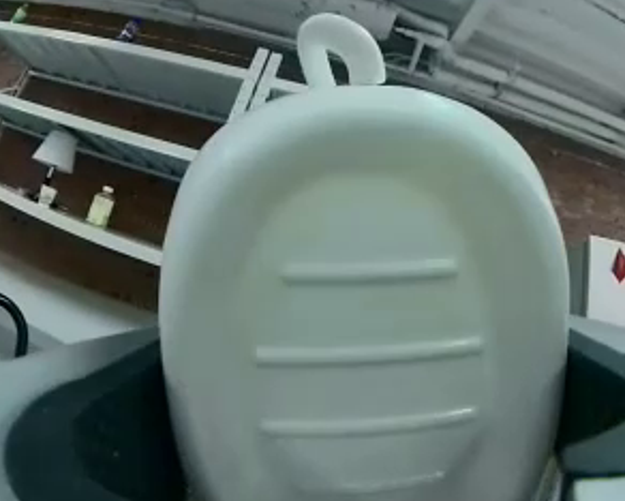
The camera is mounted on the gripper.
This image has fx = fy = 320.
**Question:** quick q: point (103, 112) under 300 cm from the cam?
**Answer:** yes

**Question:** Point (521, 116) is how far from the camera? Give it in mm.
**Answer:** around 1986 mm

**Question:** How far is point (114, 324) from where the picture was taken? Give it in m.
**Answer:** around 1.667 m

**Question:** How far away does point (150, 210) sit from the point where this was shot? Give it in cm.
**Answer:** around 182.5 cm

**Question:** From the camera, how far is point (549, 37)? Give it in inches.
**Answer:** around 57.6 in

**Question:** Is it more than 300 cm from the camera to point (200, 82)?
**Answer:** no

